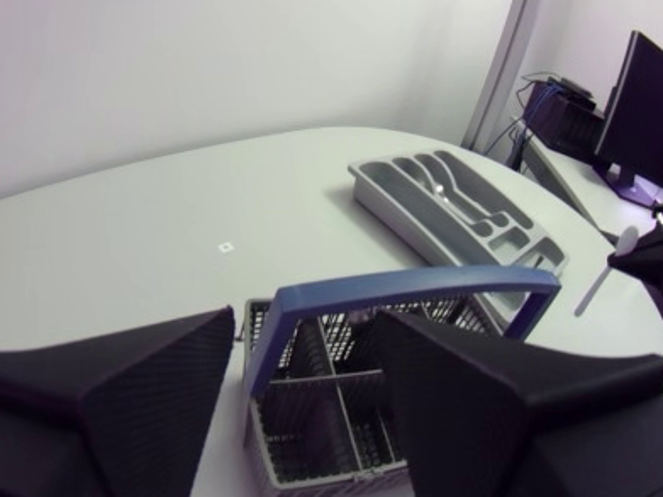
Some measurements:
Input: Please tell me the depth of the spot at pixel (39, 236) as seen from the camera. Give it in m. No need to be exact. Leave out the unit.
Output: 0.42
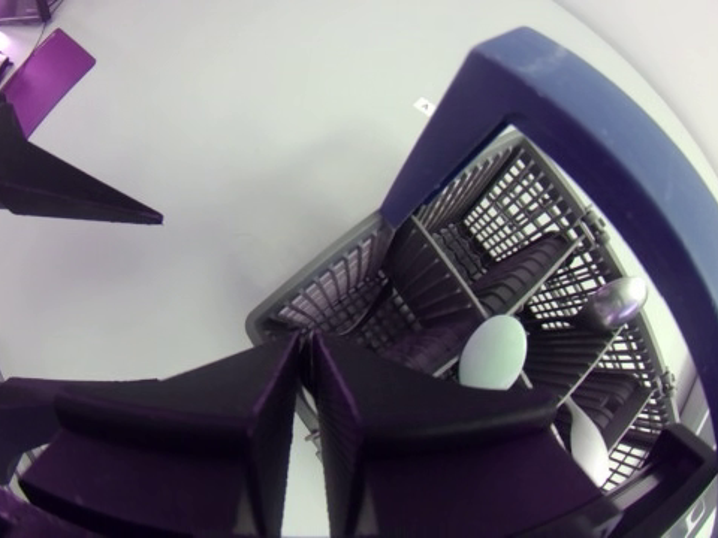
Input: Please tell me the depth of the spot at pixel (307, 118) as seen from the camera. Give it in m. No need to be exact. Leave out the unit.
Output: 0.27
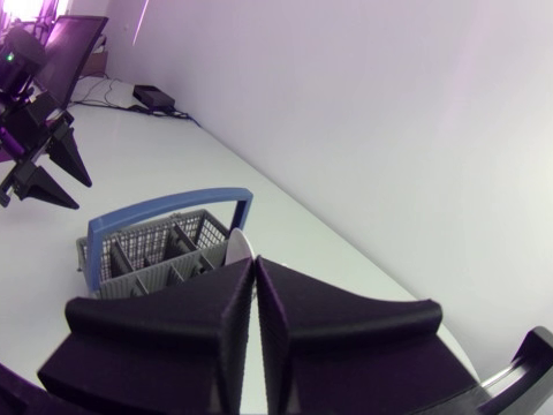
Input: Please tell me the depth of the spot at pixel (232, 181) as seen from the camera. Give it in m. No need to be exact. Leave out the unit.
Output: 0.77
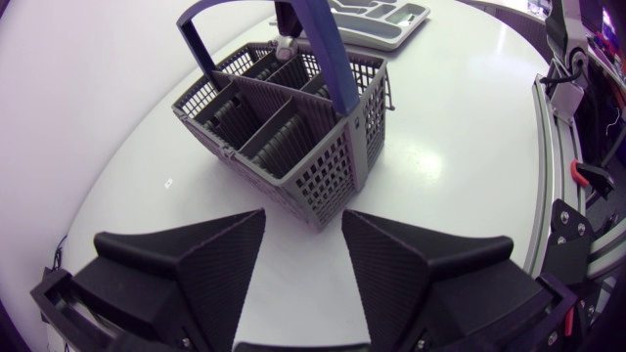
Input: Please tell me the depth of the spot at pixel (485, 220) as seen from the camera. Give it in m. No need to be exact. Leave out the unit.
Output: 0.17
